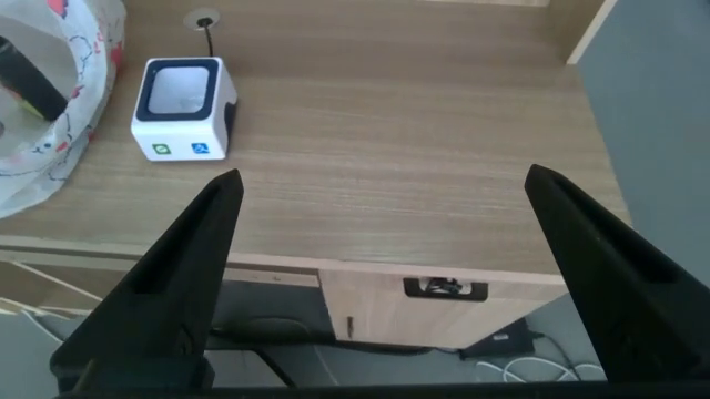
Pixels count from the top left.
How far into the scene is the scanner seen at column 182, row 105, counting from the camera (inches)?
about 16.2 in
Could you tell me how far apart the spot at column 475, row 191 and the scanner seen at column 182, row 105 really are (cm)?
about 35.4 cm
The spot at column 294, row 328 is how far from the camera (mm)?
about 1011 mm
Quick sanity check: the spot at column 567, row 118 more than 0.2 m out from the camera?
yes
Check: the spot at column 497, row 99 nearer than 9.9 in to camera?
no
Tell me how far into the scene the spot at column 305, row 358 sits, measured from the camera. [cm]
about 101.2 cm
